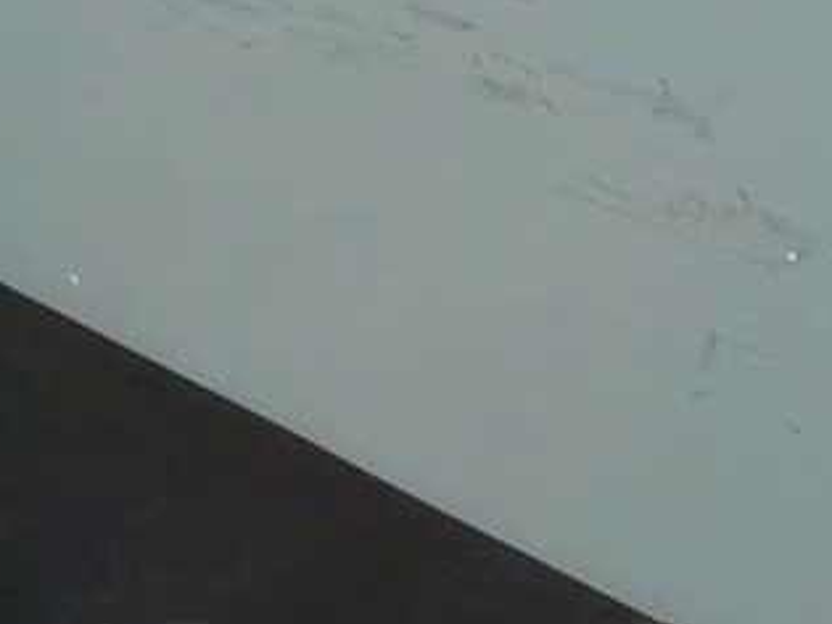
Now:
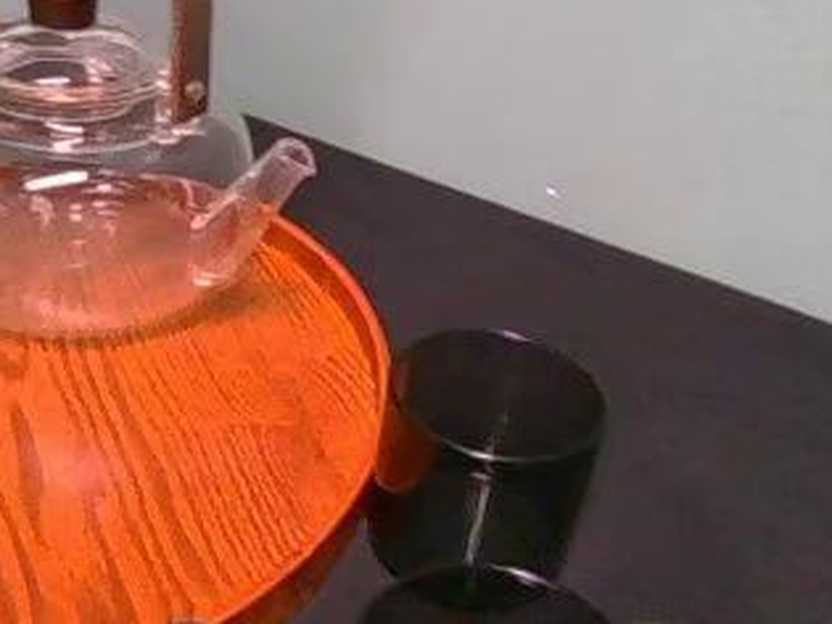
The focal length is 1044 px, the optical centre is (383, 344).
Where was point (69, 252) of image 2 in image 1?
out of view
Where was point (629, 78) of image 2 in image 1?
[160, 163]
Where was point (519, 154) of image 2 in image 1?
[35, 230]
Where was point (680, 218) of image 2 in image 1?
[206, 327]
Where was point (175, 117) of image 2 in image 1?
out of view
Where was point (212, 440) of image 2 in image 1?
out of view
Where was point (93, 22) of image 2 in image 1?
out of view
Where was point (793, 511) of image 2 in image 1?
out of view
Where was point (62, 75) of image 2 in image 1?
out of view
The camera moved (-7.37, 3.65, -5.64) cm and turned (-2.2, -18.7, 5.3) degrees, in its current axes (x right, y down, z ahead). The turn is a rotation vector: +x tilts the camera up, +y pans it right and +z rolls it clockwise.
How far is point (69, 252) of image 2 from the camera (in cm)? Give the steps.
Same point in image 1: out of view, so can't triangulate
Depth ≈ 36.8 cm
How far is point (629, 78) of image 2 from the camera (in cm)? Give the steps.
Same point in image 1: (160, 163)
Lens distortion: small
Corrected for the turn = (160, 163) rotated by (2.2, 18.7, -5.3) degrees = (486, 130)
Parallax in x = 486 - 629 = -143 px
Pixels from centre = 486 - 383 = 103 px
Depth = (focal length * move right - pixels from centre * move ahead) / parallax = (1044 * (-7.37) - 103 * (-5.64)) / (-143) = (-7694.28 - (-580.92)) / (-143) = -7113.36 / (-143) = 49.7 cm
